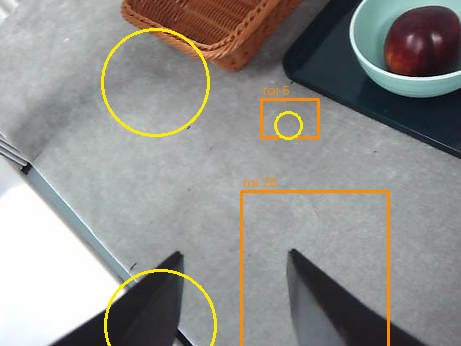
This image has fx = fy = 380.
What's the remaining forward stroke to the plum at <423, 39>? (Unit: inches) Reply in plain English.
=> Along where the gripper points, the separation between its tips and the plum at <423, 39> is 8.4 inches.
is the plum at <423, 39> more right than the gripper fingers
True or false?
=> true
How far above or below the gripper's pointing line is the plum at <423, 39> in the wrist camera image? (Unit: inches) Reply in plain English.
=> On the wrist cam picture, the plum at <423, 39> is away from where the fingers aim, vertically, by 2.4 inches up.
